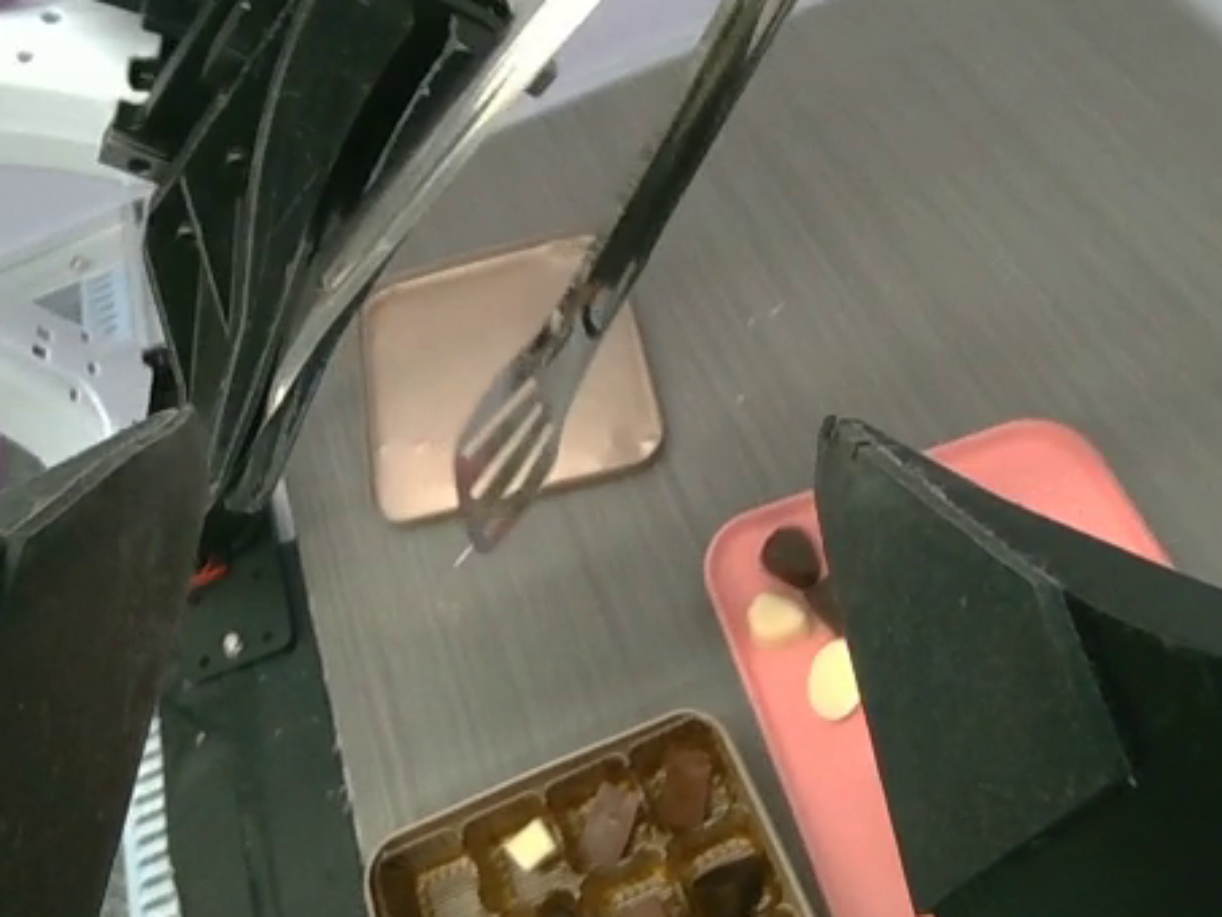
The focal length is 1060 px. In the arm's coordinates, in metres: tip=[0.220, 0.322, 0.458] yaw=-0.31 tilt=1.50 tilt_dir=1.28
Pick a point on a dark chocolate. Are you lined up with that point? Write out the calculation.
Dark chocolate: pixel (613, 810)
Where the gripper would land if lowered vertically: (715, 864)
Error right in the image ≈ -0.047 m
Error up in the image ≈ 0.024 m
Image right, in the arm's axes = (cos(yaw), sin(yaw)) = (cos(-0.31), sin(-0.31)) = (0.952, -0.305)
Image up, in the arm's axes = (-sin(yaw), cos(yaw)) = (0.305, 0.952)
Move = error right × image right + error up × image up = -0.047 × (0.952, -0.305) + 0.024 × (0.305, 0.952) = (-0.037, 0.037) m
New position = tip + move = (0.220, 0.322) + (-0.037, 0.037) = (0.183, 0.359) m
Length of the move = √((-0.037)² + 0.037²) = 0.052 m
Lined up (within 0.02 m)? 0.052 ≥ 0.02, so no
